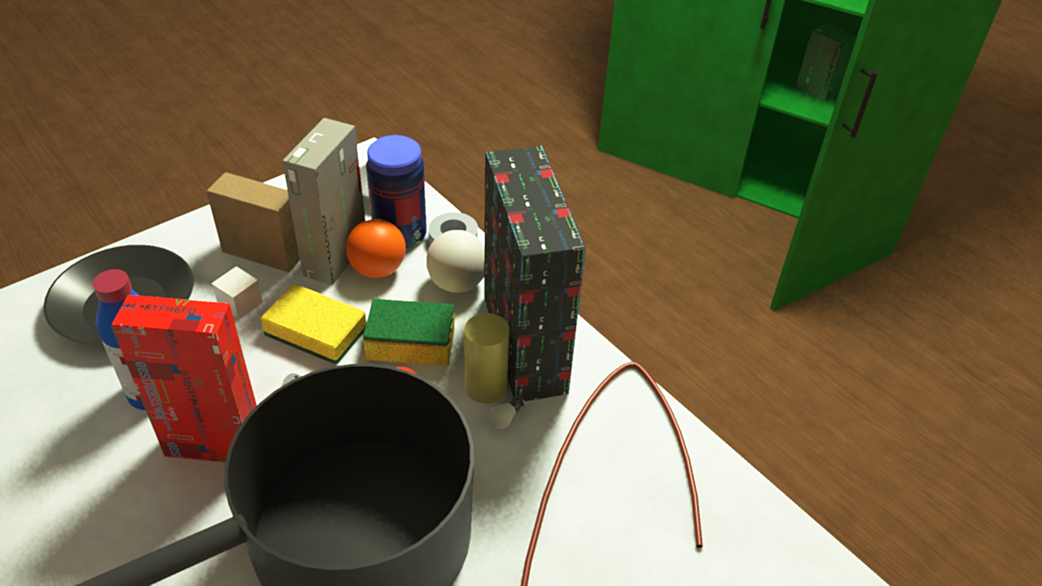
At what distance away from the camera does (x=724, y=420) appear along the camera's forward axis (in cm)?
200.8

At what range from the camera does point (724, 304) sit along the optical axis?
7.419 feet

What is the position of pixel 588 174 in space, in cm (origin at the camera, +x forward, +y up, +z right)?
(261.4, 33.7, 19.1)

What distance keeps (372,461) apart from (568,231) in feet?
0.947

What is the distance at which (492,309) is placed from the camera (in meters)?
0.996

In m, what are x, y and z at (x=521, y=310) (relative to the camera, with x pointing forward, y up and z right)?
(0.841, -0.016, 0.000)

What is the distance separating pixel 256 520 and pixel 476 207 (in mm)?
1733

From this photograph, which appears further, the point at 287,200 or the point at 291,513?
the point at 287,200

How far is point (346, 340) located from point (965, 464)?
5.005ft

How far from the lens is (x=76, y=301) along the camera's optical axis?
3.301ft

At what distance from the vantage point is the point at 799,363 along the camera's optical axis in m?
2.133

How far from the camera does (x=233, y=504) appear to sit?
28.37 inches

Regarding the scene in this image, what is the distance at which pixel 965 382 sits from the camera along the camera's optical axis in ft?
6.916

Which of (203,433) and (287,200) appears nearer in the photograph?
(203,433)

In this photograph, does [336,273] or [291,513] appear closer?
[291,513]

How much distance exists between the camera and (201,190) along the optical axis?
2.503 meters

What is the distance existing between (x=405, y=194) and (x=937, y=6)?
1.291 meters
